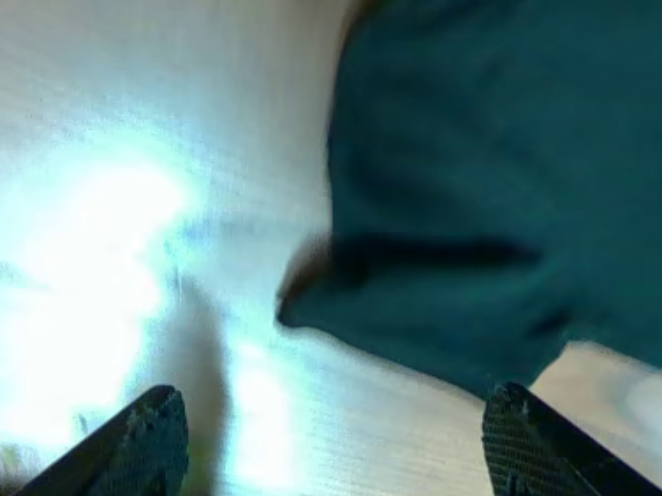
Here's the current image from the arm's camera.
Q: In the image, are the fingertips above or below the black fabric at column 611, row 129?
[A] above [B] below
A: [B]
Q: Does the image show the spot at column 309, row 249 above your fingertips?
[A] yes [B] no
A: [A]
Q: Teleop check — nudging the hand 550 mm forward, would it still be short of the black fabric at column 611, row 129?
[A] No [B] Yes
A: [A]
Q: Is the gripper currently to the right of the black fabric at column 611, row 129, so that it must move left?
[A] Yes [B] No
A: [B]
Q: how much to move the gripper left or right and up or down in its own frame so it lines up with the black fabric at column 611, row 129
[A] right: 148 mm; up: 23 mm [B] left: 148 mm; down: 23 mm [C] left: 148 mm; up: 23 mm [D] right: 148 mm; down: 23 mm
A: [D]
